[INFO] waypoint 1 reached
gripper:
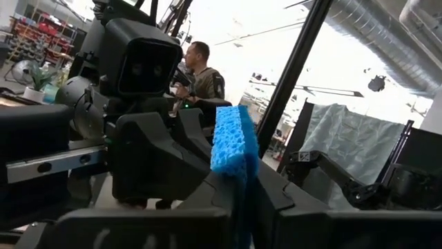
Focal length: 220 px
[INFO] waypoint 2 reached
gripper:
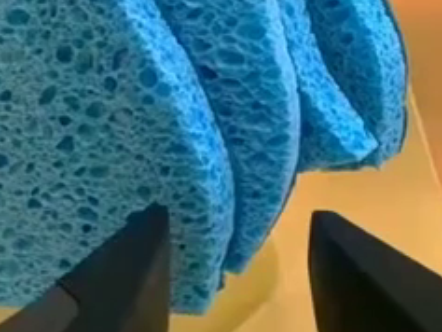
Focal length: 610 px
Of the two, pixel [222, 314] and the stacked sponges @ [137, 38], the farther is pixel [222, 314].
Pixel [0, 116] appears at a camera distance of 12.4 cm.
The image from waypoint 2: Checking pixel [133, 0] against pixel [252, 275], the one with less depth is pixel [133, 0].
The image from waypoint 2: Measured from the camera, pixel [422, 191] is 17.8 cm away.
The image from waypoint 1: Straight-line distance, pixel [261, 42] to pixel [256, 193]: 442.2 cm.
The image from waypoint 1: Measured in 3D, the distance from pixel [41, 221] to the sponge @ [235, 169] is 12.3 cm.
